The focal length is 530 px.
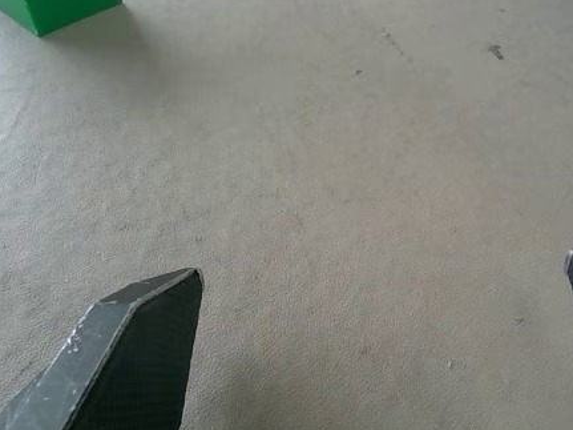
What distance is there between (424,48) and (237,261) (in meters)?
0.104

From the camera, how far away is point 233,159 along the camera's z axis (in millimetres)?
146

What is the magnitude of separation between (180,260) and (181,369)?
1.52 inches

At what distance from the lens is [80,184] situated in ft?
0.452

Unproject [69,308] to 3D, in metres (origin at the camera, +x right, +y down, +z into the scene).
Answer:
(-0.046, 0.020, 0.115)

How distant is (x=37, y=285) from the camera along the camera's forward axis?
0.118 m

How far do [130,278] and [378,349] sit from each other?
0.187 feet

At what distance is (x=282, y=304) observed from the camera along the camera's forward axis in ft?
0.388

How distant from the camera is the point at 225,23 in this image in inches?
7.34

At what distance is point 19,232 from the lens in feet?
0.418

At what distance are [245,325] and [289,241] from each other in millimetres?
24

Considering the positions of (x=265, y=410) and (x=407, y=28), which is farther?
(x=407, y=28)

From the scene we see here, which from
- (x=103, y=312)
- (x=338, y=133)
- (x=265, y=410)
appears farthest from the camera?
(x=338, y=133)

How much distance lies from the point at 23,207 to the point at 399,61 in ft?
0.394

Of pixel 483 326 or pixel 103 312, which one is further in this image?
pixel 483 326

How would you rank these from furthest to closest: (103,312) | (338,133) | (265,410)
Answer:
(338,133)
(265,410)
(103,312)

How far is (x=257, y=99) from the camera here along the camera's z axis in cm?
16.3

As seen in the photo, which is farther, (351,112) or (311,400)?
(351,112)

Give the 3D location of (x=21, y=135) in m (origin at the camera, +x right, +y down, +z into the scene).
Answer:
(-0.070, -0.021, 0.148)

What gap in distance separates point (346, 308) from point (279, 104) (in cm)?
7.2

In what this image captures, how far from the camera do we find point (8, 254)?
4.86 inches

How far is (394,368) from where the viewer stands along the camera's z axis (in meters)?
0.108

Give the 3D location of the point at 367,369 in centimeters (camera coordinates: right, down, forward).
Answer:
(1.7, 3.3, 10.8)
